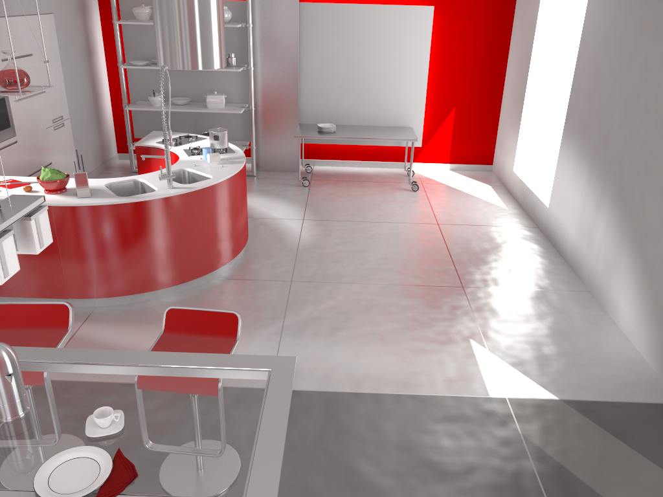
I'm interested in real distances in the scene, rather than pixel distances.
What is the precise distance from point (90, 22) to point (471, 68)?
16.6ft

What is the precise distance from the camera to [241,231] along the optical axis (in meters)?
5.31

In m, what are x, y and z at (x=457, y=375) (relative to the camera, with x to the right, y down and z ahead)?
(0.84, 0.85, 3.84)

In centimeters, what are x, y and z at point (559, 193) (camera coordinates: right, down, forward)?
(229, -56, 577)

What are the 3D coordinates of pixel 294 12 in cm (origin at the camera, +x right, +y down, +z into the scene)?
(-46, -298, 724)

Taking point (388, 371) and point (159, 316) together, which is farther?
point (159, 316)

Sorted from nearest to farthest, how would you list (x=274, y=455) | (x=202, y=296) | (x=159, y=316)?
(x=274, y=455) → (x=159, y=316) → (x=202, y=296)

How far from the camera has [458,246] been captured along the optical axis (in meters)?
5.82

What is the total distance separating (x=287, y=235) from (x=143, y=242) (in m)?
1.85

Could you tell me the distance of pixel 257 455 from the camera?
178cm

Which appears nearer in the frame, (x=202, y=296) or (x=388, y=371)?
(x=388, y=371)

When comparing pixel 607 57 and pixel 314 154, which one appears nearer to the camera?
pixel 607 57

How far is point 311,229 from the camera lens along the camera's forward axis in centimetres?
615

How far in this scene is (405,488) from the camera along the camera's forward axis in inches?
116

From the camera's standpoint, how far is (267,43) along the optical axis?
740cm

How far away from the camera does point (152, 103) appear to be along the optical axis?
24.2 ft

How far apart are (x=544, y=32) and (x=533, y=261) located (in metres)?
2.91

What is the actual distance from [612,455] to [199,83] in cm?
653

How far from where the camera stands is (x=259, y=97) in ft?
25.2

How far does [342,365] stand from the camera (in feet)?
12.8

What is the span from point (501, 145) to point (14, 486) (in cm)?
739

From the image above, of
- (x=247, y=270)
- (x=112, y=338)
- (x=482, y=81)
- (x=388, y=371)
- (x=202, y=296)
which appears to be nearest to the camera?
(x=388, y=371)

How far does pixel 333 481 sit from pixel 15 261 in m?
2.01
